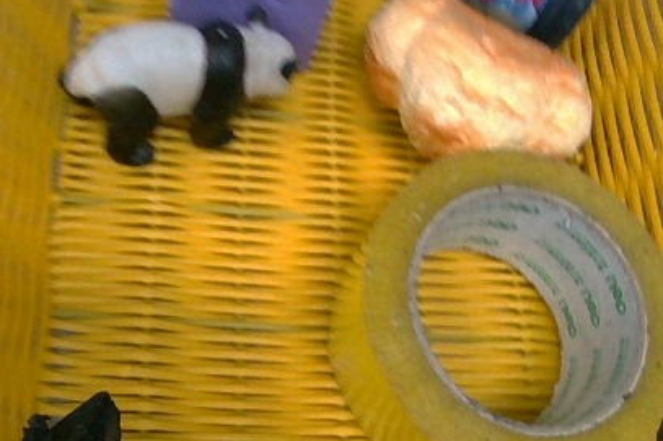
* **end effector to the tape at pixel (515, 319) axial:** 13.9 centimeters
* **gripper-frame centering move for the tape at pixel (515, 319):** right: 6.6 centimeters and down: 6.8 centimeters
